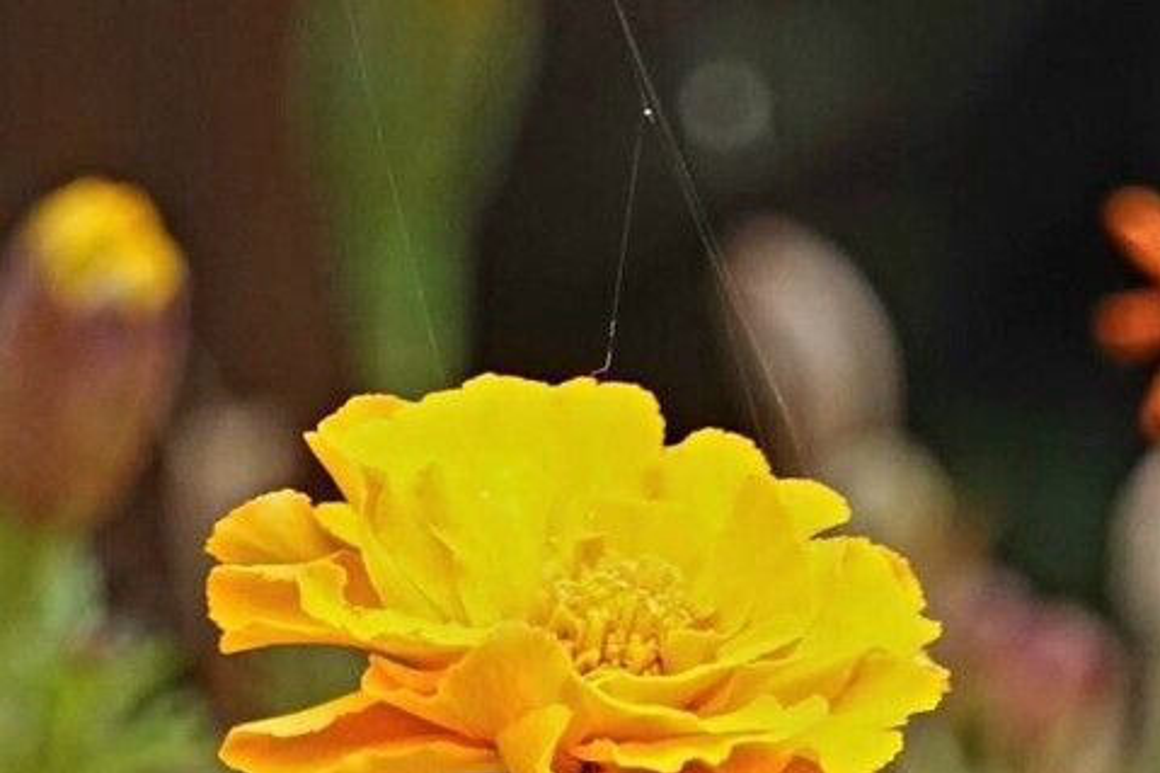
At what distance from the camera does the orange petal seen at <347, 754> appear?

26.5 centimeters

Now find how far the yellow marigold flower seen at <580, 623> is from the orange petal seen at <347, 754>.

1.8 centimeters

